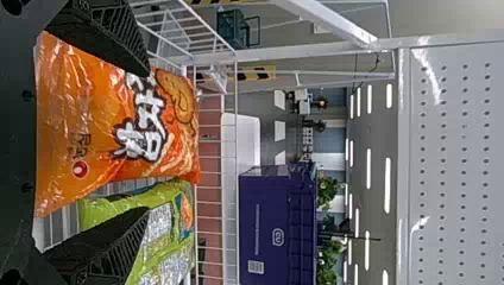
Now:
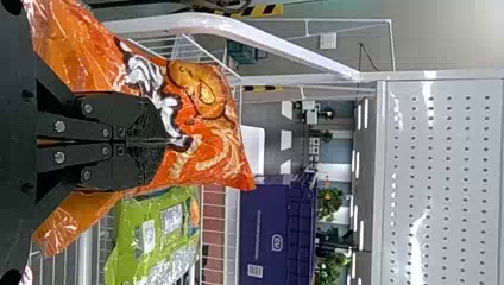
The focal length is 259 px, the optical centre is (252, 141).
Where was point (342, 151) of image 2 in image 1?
[336, 140]
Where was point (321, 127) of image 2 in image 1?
[314, 117]
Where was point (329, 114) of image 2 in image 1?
[322, 104]
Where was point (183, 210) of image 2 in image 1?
[172, 211]
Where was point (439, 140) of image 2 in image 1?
[475, 116]
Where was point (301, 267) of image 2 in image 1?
[304, 261]
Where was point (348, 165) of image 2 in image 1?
[342, 154]
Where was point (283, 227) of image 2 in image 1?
[284, 221]
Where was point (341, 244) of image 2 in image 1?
[338, 232]
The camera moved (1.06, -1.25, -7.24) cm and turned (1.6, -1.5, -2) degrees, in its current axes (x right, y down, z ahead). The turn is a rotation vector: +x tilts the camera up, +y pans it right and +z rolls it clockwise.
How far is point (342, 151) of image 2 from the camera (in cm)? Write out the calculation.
Match in image 1: (336, 140)
Lens distortion: small
Corrected for the turn = (336, 140) rotated by (-1.6, 1.5, 2) degrees = (343, 150)
Disparity in x = 343 − 342 = 1 px, too small to triangulate
Estimated depth ≈ 783.3 cm
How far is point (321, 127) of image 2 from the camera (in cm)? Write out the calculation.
Match in image 1: (314, 117)
Lens distortion: small
Corrected for the turn = (314, 117) rotated by (-1.6, 1.5, 2) degrees = (322, 126)
Disparity in x = 322 − 321 = 1 px, too small to triangulate
Estimated depth ≈ 826.4 cm
